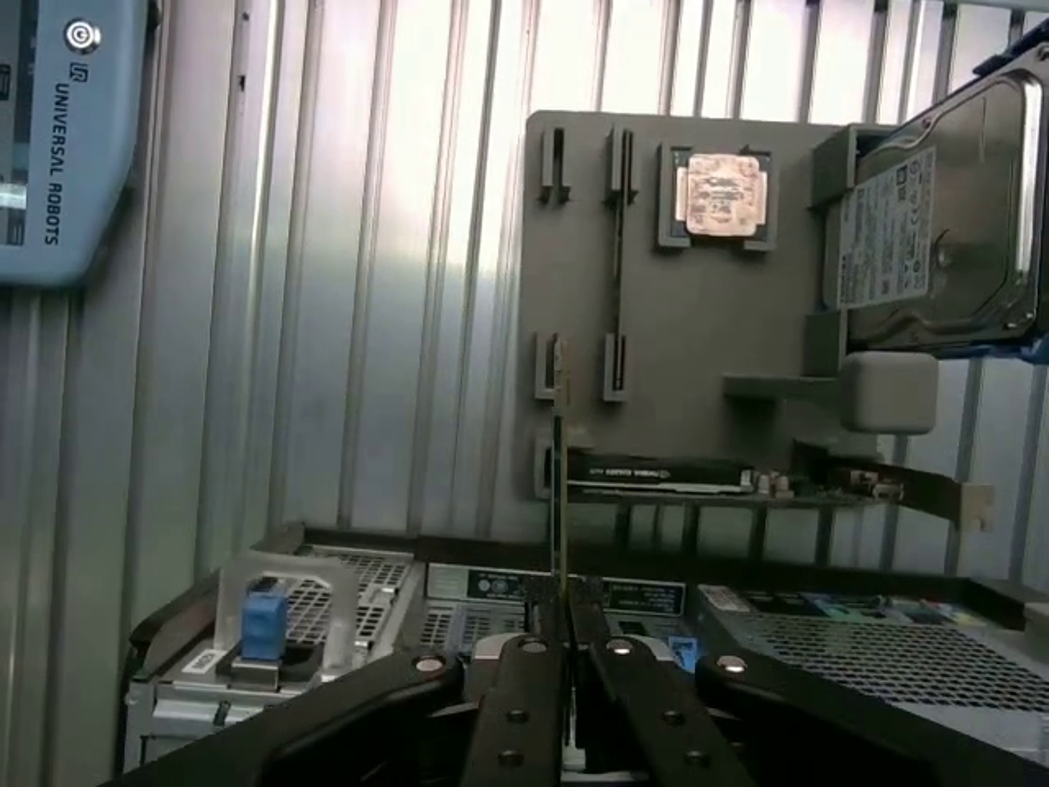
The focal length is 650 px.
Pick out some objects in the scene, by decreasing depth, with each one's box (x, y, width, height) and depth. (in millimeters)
1. gray plastic holder: [533, 333, 21, 69]; 351 mm
2. gray plastic holder: [656, 143, 124, 109]; 349 mm
3. gray plastic holder: [539, 128, 33, 77]; 347 mm
4. computer processor chip: [685, 154, 82, 84]; 347 mm
5. gray plastic holder: [810, 125, 82, 83]; 338 mm
6. silver hard drive: [828, 67, 216, 282]; 263 mm
7. gray plastic holder: [215, 551, 146, 129]; 233 mm
8. gray plastic holder: [724, 351, 215, 85]; 228 mm
9. metal server chassis: [126, 526, 920, 250]; 93 mm

